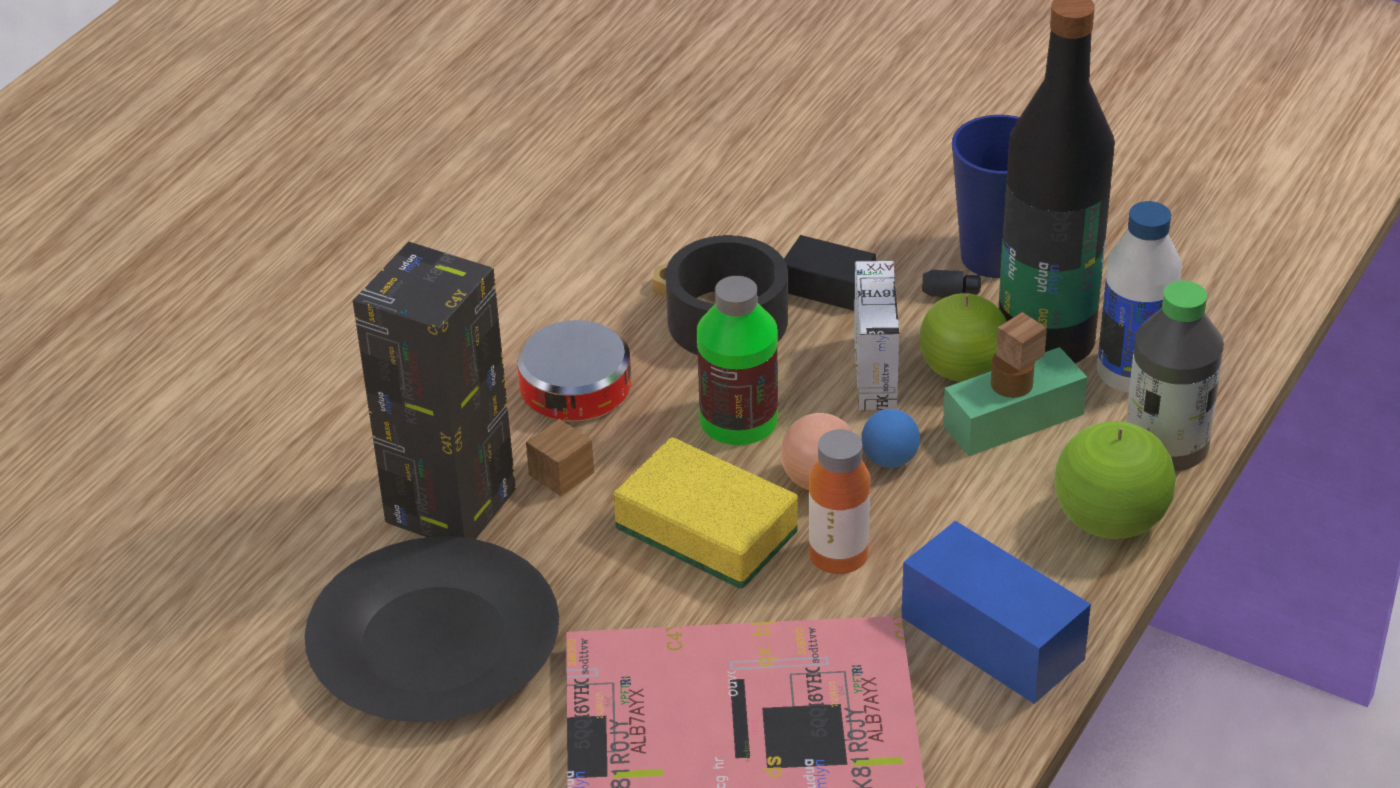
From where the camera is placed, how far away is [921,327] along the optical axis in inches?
77.24

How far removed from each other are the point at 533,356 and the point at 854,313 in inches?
9.82

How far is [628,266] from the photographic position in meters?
2.090

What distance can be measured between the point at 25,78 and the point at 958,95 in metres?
0.823

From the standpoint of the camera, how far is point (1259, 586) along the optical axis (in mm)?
2870

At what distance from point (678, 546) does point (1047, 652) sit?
0.279 meters

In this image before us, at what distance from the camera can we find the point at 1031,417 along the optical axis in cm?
191.8

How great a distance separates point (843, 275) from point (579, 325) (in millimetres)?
212

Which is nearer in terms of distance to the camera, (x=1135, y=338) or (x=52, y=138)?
(x=1135, y=338)

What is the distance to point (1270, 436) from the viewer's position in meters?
2.731

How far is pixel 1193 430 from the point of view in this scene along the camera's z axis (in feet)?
6.141

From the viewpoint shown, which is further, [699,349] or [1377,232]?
[1377,232]

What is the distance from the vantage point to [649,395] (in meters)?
1.972

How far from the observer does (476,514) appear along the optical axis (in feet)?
6.067

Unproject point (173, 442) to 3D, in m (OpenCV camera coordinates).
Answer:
(-0.393, 0.036, 1.946)

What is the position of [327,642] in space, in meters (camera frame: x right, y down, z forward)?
(-0.253, 0.169, 1.772)

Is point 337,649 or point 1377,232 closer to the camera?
point 337,649
